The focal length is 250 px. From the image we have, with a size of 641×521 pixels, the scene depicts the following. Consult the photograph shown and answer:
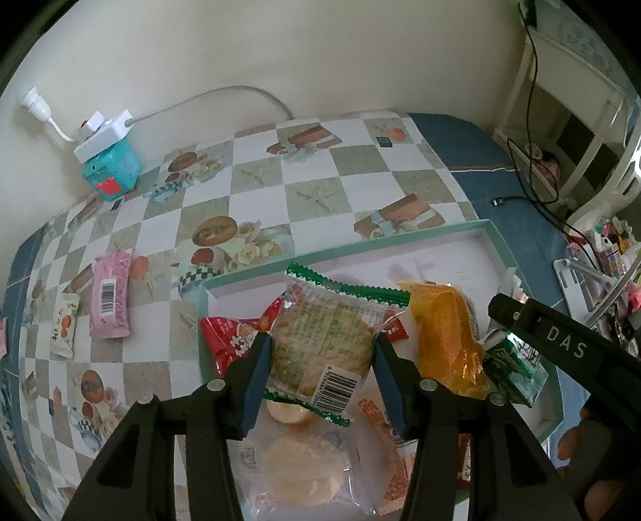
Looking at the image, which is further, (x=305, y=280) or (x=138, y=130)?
(x=138, y=130)

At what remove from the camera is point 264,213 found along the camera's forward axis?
0.834 ft

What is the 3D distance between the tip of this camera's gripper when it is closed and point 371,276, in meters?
0.10

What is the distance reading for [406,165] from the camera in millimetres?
284

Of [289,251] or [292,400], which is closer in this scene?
[292,400]

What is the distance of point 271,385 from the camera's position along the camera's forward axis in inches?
4.41

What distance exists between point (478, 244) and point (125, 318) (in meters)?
0.38

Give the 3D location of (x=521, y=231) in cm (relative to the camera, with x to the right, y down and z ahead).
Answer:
(26.6, -5.8, 23.9)

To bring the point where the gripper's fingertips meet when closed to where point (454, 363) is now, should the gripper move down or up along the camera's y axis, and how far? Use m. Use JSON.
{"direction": "down", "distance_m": 0.022}

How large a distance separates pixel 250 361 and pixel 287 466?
81 mm

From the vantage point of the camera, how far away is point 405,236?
0.678 feet

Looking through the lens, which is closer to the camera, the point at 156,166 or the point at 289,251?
the point at 289,251

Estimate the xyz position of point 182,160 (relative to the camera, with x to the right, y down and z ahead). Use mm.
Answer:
(-215, -181, 313)

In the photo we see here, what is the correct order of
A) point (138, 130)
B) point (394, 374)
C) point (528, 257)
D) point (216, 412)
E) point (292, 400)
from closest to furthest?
point (216, 412) → point (394, 374) → point (292, 400) → point (528, 257) → point (138, 130)

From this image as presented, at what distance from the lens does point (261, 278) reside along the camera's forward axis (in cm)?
20.2

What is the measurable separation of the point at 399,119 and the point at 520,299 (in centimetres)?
33.0

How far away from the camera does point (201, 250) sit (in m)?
0.24

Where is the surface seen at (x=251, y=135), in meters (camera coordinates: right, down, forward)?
(-0.103, -0.212, 0.322)

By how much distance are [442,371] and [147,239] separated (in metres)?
0.33

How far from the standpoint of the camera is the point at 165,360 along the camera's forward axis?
186 mm

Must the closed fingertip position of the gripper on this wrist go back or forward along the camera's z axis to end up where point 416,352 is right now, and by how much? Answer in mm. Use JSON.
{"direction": "forward", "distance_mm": 51}

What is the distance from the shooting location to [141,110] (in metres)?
0.24

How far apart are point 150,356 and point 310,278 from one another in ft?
0.60

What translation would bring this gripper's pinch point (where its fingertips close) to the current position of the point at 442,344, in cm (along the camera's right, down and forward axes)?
(8.3, 1.2, 1.6)

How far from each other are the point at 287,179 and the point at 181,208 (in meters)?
0.14

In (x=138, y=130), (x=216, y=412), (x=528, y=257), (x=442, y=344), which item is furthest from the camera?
(x=138, y=130)

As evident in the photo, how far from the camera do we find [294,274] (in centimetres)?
13.1
